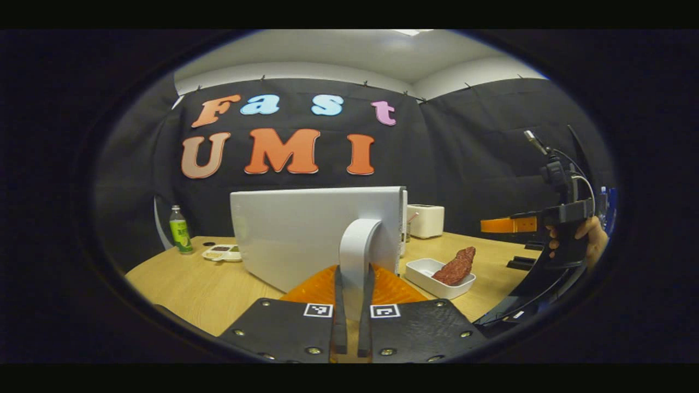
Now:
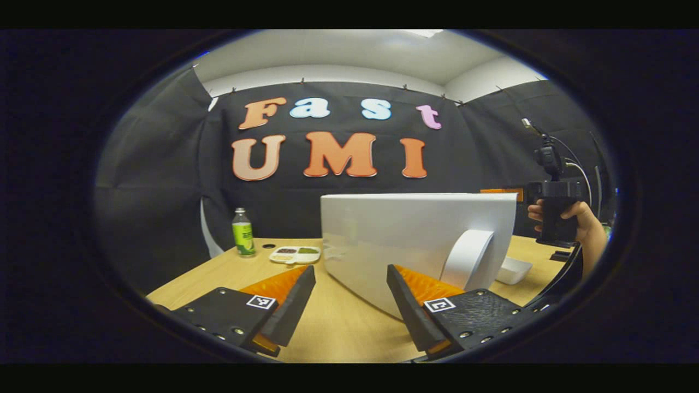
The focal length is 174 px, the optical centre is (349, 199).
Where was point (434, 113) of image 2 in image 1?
[391, 110]
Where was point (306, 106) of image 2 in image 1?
[257, 103]
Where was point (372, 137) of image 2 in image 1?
[317, 133]
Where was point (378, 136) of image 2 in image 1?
[323, 132]
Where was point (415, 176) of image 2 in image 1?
[361, 172]
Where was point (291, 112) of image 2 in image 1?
[242, 109]
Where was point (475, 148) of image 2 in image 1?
[432, 146]
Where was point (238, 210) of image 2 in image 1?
[174, 208]
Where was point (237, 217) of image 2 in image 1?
[174, 214]
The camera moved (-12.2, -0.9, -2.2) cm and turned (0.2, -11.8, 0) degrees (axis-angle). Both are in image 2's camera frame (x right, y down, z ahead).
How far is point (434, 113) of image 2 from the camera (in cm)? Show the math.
In image 1: (391, 110)
Lens distortion: too large to triangulate
Estimated depth ≈ 102.8 cm
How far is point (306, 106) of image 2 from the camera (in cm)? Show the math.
In image 1: (257, 103)
Lens distortion: too large to triangulate
Estimated depth ≈ 88.5 cm
